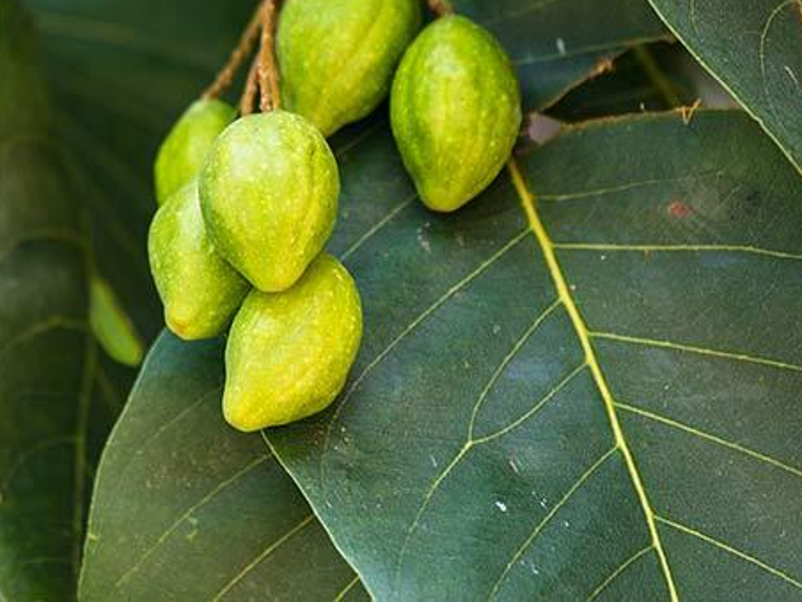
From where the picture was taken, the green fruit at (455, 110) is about 32.8 cm away.
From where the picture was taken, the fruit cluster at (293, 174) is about 31.1 cm away.
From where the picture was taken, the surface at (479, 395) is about 32.1 cm away.
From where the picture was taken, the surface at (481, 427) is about 31.8 cm away.
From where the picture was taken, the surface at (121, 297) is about 42.8 cm away.
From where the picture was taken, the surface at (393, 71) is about 34.3 cm away.
